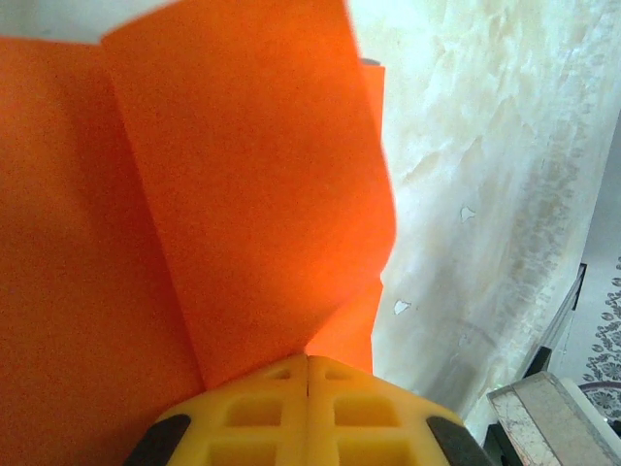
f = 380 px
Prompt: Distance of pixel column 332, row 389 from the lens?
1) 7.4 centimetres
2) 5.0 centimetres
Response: 1

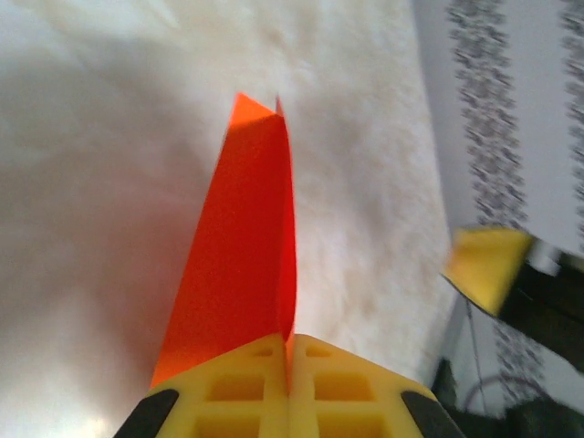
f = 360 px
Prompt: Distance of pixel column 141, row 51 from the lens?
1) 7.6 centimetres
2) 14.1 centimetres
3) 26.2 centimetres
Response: 2

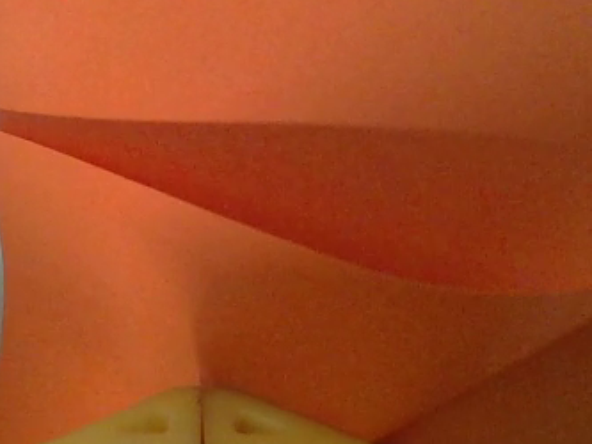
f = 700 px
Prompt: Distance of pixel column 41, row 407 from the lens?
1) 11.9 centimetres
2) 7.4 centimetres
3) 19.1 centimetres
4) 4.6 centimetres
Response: 1

